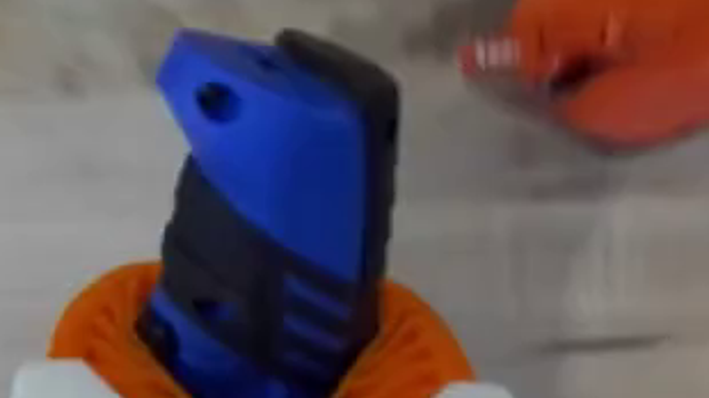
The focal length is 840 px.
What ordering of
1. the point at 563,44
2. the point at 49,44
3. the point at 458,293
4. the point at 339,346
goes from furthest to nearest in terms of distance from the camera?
the point at 458,293, the point at 49,44, the point at 563,44, the point at 339,346

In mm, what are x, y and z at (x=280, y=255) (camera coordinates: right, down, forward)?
(-14, 10, 149)

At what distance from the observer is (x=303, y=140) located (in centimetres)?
14.5

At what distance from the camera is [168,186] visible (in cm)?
32.6

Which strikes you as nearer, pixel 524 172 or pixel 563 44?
pixel 563 44

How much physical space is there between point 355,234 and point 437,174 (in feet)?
0.61

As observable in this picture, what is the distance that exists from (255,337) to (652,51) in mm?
155

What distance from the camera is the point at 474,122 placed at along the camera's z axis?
1.087 feet

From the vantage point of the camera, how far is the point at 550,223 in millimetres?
339

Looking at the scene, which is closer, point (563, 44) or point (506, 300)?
point (563, 44)

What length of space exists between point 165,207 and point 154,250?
0.02m

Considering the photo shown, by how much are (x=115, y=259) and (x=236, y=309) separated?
0.622ft

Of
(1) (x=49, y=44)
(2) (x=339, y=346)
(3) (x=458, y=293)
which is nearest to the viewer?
(2) (x=339, y=346)

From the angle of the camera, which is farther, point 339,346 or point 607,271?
point 607,271

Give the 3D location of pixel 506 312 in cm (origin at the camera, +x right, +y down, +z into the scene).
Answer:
(6.0, 4.6, 34.2)

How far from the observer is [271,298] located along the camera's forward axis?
151mm

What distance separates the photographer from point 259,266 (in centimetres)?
15.0

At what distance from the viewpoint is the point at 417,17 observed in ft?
1.06

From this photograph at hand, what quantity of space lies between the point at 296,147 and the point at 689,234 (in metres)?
0.24

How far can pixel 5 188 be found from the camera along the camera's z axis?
1.052ft

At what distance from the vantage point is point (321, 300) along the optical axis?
153 mm

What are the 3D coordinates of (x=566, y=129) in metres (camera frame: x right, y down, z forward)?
(0.080, -0.026, 0.335)

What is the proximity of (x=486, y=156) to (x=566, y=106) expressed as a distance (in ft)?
0.19
